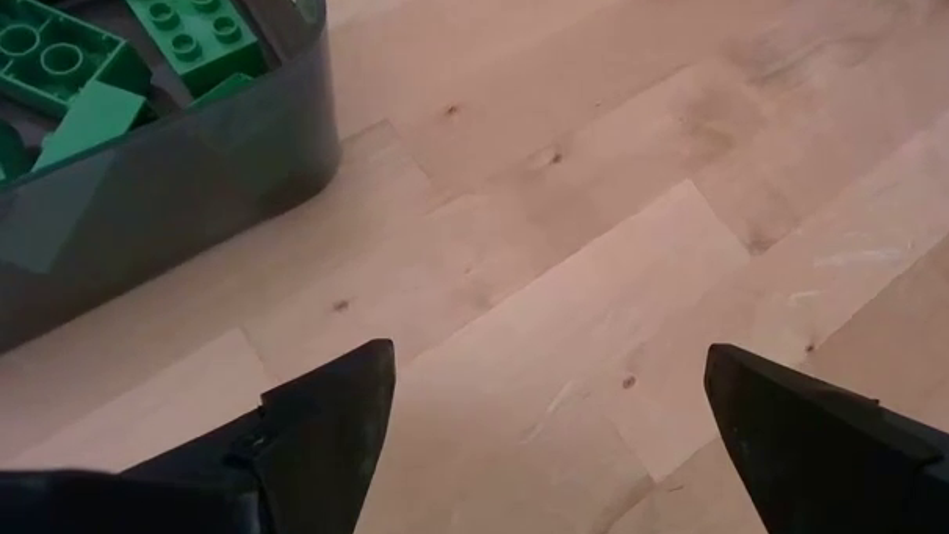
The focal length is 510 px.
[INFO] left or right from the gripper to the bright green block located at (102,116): Left
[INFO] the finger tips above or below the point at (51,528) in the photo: Above
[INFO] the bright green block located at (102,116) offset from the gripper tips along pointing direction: 0.083 meters
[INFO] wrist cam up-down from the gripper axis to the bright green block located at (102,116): Up 0.051 meters
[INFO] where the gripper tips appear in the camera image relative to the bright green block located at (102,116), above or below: Below
